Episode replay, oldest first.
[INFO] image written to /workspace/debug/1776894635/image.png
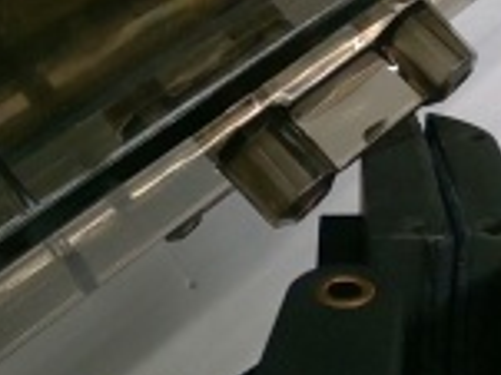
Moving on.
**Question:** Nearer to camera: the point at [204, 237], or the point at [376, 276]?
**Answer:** point at [376, 276]

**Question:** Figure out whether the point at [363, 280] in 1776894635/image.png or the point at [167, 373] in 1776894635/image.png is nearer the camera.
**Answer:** point at [363, 280] in 1776894635/image.png

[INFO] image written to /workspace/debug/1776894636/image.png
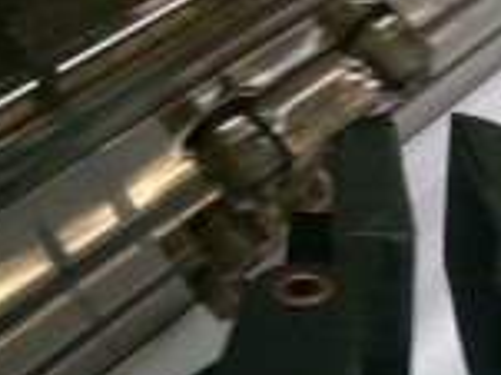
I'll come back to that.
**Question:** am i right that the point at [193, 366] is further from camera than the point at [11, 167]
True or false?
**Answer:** True.

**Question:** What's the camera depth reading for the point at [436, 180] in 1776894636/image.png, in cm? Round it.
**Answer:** 19

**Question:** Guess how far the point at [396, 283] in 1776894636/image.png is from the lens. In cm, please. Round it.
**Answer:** 8

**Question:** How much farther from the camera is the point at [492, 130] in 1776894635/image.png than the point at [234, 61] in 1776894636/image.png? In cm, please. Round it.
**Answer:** 11

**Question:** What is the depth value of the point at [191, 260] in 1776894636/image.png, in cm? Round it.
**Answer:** 12

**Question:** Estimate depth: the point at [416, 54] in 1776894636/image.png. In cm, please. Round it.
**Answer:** 8

